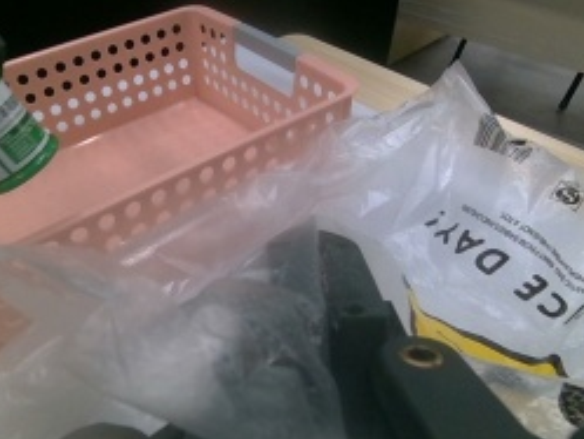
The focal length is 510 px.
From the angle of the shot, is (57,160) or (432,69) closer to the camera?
(57,160)

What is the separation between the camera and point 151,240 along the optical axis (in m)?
0.281

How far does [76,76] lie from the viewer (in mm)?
410

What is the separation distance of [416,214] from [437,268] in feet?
0.112

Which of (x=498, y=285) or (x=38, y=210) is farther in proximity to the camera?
(x=38, y=210)

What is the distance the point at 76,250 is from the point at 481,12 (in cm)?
152.1

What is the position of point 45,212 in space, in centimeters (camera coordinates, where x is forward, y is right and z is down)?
(37.2, -18.5, -0.5)

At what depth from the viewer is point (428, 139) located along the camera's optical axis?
309mm

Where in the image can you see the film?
(235, 313)

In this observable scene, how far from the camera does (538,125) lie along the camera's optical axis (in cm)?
167.8

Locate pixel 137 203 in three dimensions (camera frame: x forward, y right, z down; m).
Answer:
(0.259, -0.080, -0.008)

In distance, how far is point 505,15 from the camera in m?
1.448

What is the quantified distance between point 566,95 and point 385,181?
1.732m

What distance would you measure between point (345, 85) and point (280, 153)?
61 mm

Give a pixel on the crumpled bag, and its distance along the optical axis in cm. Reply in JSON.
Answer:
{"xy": [575, 266], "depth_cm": 26.9}

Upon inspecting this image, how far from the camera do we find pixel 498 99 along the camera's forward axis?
5.941 ft

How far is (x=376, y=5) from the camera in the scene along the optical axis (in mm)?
1347

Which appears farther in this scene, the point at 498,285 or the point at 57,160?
the point at 57,160

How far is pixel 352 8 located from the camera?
1.321 metres
